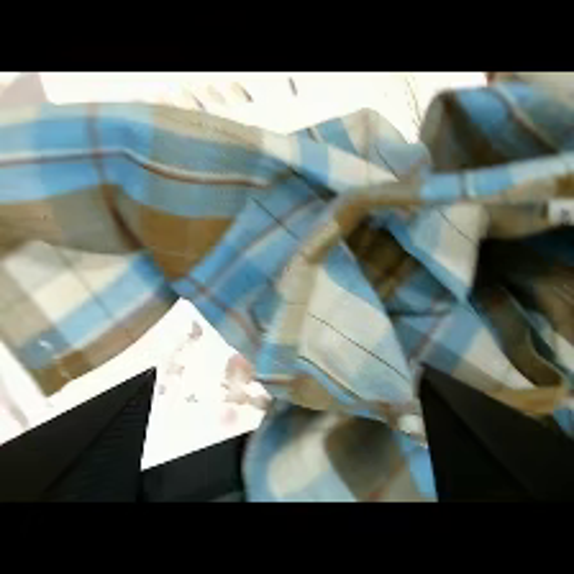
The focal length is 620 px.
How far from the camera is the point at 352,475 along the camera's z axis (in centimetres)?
39.9

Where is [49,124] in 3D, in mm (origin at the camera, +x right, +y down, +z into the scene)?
(-117, -93, 332)

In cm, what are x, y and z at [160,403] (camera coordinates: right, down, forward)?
(-6.8, 6.7, 38.8)

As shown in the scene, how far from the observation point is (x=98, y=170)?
338 millimetres

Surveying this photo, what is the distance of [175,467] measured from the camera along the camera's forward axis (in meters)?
0.391

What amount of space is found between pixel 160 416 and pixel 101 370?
0.047 m

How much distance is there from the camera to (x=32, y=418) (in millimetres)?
372

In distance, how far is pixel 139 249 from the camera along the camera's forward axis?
0.379 metres

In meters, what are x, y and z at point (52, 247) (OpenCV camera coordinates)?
(-0.129, -0.030, 0.370)

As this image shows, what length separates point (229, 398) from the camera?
1.299ft

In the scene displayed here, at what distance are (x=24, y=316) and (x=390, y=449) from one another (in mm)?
246

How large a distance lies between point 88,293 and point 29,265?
38mm

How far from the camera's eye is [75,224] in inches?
14.11

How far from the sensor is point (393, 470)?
1.324 ft

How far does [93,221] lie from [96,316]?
5.9cm

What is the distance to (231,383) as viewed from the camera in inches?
15.58

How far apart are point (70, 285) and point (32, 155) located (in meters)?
0.081

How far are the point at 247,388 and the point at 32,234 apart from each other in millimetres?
162
